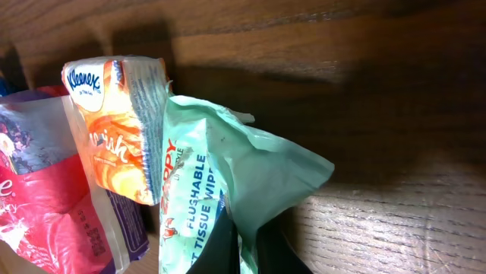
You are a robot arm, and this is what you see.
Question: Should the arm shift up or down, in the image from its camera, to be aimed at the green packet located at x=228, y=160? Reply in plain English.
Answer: Go up to aim at the green packet.

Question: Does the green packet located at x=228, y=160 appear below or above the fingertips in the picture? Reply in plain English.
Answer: The green packet located at x=228, y=160 appears above the fingertips in the picture.

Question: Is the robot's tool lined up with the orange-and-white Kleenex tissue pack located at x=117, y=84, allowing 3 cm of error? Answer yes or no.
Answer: no

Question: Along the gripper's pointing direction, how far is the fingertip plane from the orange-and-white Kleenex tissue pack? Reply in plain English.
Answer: It's 2.4 cm.

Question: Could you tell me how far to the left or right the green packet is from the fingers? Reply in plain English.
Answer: 0.3 cm left to line up with the green packet.

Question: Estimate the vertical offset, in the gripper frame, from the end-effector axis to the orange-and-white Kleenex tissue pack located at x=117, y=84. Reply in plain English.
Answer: For the arm to point straight at the orange-and-white Kleenex tissue pack located at x=117, y=84, its up/down shift in the gripper frame is 4.9 cm up.

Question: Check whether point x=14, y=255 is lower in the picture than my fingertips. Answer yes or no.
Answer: Yes.

